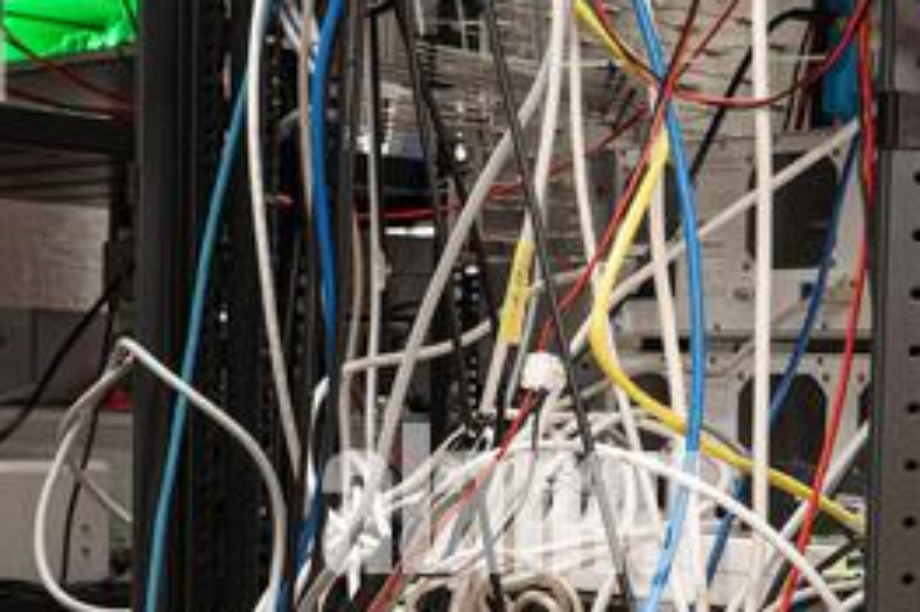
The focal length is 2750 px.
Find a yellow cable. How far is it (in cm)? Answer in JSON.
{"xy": [641, 393], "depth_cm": 216.2}
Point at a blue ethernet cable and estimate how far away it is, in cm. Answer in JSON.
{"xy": [662, 571], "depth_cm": 207.8}
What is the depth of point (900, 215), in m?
1.844
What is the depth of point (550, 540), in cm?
244.7
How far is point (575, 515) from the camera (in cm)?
247.3
